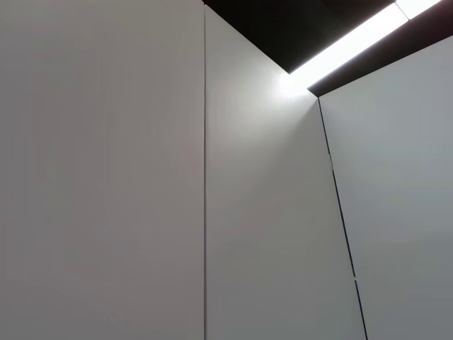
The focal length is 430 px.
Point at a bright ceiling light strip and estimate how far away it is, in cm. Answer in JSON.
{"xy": [391, 18], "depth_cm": 217.8}
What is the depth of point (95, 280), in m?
0.432
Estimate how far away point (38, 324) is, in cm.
37.6
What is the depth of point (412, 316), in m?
0.796
